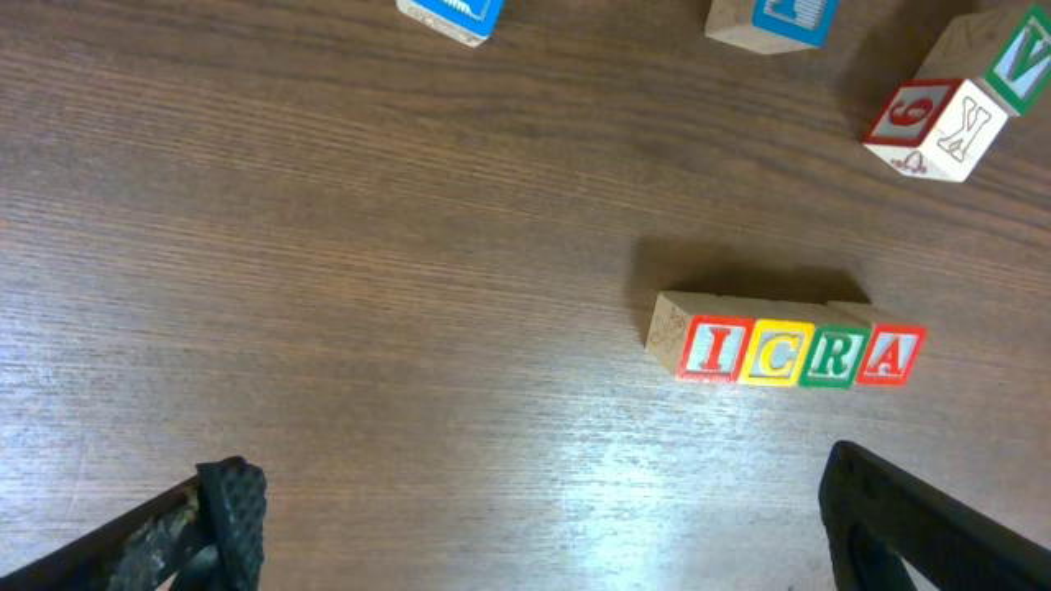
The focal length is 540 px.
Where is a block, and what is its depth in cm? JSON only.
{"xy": [940, 123], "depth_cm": 20.6}
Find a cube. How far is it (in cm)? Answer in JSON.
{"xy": [764, 25], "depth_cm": 17.9}
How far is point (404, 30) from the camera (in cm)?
18.4
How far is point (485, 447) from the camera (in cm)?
24.6
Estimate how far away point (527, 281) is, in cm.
22.4
